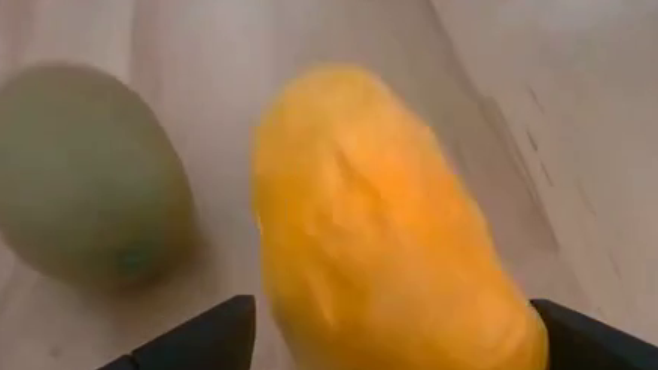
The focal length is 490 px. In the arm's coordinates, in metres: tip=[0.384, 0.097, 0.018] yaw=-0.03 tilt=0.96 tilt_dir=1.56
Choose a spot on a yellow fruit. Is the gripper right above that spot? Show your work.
Yellow fruit: pixel (387, 259)
Going straight down, the gripper lands at: (401, 314)
Offset right in the picture ≈ -0.004 m
Offset up in the picture ≈ -0.003 m
Picture right, in the arm's axes = (cos(yaw), sin(yaw)) = (cos(-0.03), sin(-0.03)) = (1.000, -0.030)
Picture up, in the arm's axes = (-sin(yaw), cos(yaw)) = (0.030, 1.000)
Move = offset right · picture right + offset up · picture up = -0.004 · (1.000, -0.030) + (-0.003) · (0.030, 1.000) = (-0.004, -0.003) m
Goal = tip + move = (0.384, 0.097) + (-0.004, -0.003) = (0.380, 0.094) m
Length of the move = √((-0.004)² + (-0.003)²) = 0.005 m
Lined up (within 0.02 m)? 0.005 < 0.02, so yes
